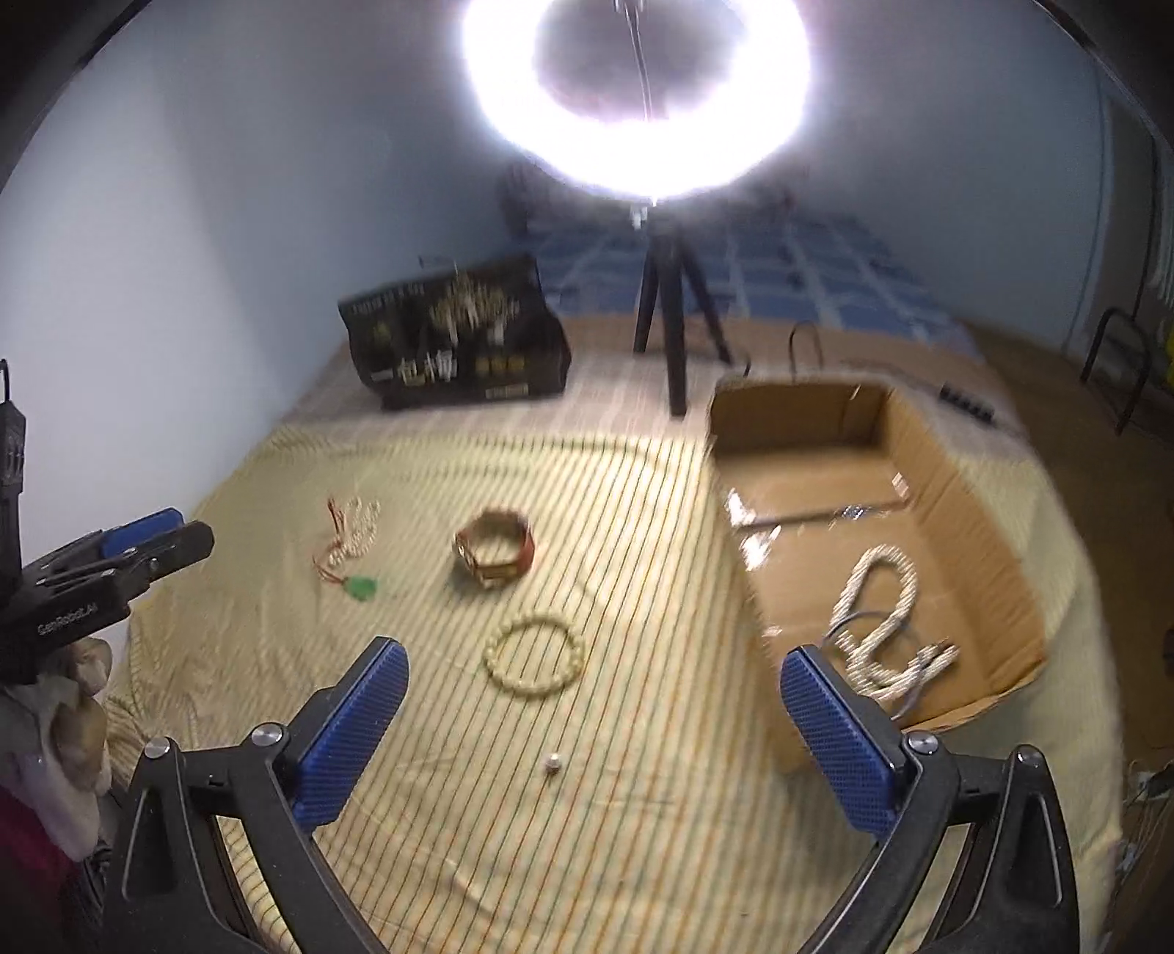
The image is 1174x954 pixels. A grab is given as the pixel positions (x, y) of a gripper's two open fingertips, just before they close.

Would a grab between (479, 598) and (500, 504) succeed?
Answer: Yes

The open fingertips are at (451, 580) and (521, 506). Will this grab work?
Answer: Yes

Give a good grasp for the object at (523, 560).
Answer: [[449, 572], [544, 523]]

